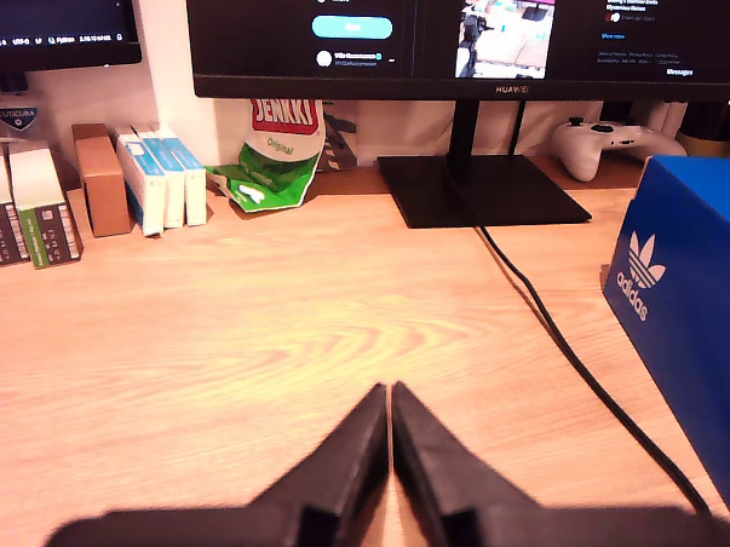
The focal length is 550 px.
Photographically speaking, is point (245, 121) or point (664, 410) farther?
point (245, 121)

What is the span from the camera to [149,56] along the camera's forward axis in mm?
543

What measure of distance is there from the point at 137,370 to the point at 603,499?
263 millimetres

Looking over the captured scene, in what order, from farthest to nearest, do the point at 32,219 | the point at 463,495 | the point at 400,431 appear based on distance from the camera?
1. the point at 32,219
2. the point at 400,431
3. the point at 463,495

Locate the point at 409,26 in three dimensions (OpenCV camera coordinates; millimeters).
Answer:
(38, -208, 465)

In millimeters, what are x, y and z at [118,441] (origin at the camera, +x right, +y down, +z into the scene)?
(-125, 85, 280)

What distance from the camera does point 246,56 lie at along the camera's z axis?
1.500 ft

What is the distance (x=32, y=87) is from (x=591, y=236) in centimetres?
54.5

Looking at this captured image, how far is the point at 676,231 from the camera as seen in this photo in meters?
0.327

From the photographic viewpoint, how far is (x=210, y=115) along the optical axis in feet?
1.930

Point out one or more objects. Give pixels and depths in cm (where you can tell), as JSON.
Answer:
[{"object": "box", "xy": [688, 309], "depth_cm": 30.6}, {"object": "black cable", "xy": [578, 361]}, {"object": "green packet", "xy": [271, 165], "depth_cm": 57.8}]

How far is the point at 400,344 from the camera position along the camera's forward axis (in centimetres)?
35.8

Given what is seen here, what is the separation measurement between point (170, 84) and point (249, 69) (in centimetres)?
14.3

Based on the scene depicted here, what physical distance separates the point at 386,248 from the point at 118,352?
0.753 ft

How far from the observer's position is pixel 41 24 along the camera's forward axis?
44.0 centimetres

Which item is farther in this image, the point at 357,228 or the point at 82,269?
the point at 357,228

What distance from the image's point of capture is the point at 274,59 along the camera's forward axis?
0.461 metres

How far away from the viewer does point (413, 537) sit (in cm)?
10.0
